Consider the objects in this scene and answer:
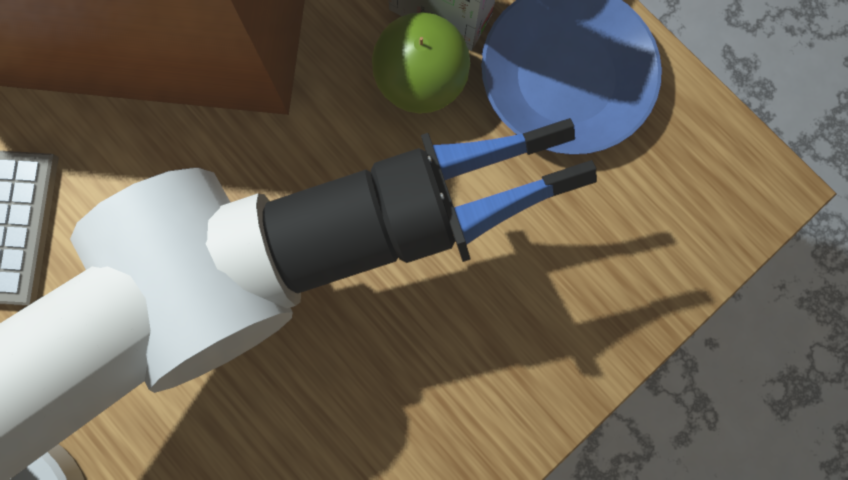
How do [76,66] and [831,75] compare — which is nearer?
[76,66]

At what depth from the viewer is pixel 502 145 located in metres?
0.51

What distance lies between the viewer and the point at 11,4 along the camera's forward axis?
0.49m

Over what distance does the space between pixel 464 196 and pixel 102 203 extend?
0.29 m

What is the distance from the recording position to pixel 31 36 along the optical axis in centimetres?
53.8

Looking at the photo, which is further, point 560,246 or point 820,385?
point 820,385

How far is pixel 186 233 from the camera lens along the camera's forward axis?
1.557 feet

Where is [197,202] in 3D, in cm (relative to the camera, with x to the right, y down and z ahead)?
(-15.0, -2.5, 48.9)

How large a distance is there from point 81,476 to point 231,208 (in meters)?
0.28

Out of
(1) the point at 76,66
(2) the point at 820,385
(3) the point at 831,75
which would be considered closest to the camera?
(1) the point at 76,66

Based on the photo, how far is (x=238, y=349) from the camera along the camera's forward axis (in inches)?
20.92

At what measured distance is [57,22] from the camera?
1.671 feet

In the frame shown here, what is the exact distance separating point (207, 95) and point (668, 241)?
413mm

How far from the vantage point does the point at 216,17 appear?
1.563 ft

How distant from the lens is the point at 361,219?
47.8 centimetres

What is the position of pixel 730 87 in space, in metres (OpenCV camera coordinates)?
(0.652, -0.325, 1.574)

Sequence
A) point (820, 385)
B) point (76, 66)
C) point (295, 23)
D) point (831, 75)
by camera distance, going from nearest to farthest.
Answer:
point (76, 66) → point (295, 23) → point (820, 385) → point (831, 75)

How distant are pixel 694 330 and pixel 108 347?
1.493ft

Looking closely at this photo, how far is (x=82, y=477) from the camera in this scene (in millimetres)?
595

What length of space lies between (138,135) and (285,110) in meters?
0.13

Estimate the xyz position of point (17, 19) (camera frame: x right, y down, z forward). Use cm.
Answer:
(-28.1, -15.2, 51.1)

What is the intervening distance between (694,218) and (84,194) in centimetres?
52.9
